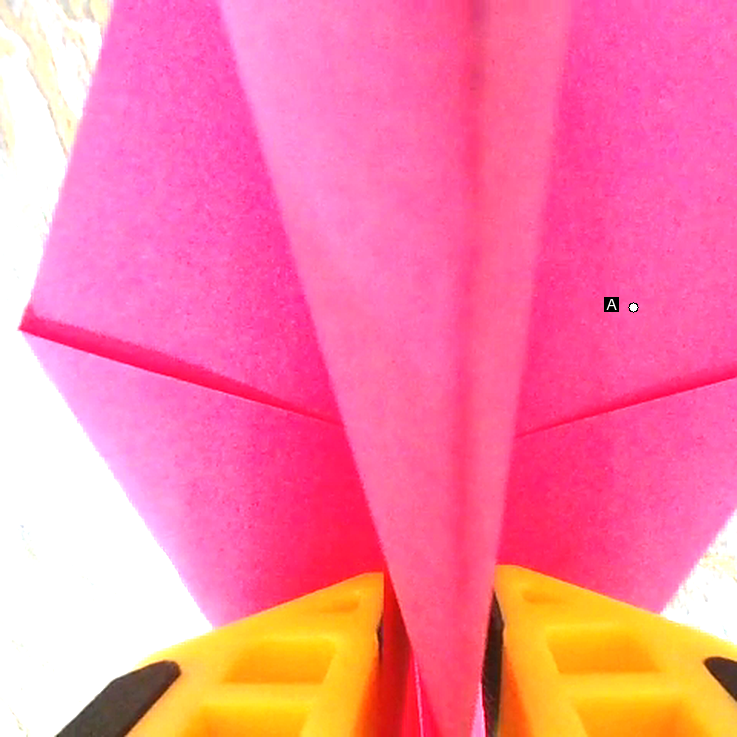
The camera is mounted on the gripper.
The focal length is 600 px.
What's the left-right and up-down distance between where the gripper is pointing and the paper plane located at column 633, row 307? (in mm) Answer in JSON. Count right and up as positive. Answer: {"right_mm": 25, "up_mm": 45}
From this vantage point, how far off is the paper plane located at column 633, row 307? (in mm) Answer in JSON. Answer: {"result_mm": 80}
